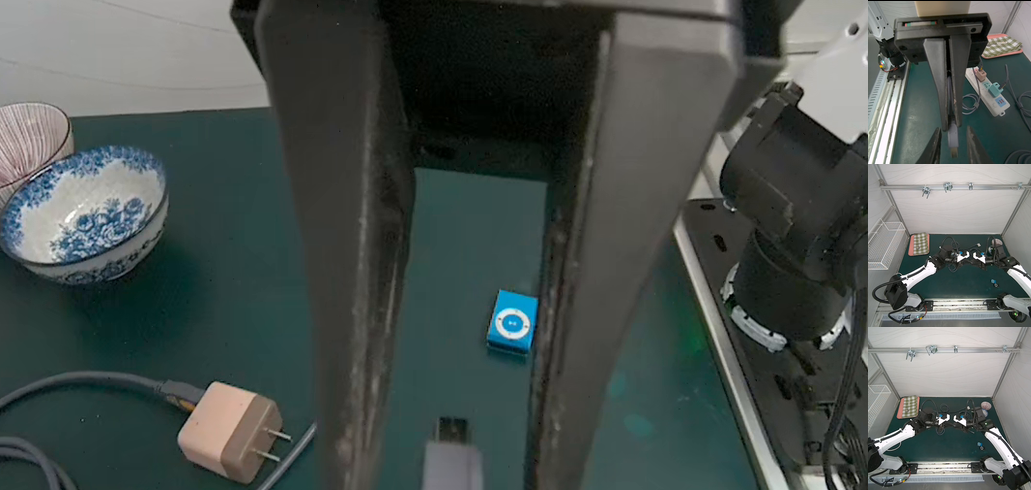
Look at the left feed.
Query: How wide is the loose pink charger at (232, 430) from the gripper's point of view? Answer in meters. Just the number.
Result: 0.053
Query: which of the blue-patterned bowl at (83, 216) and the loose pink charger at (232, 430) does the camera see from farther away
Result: blue-patterned bowl
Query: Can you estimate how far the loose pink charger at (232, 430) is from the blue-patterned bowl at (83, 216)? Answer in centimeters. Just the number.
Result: 24.4
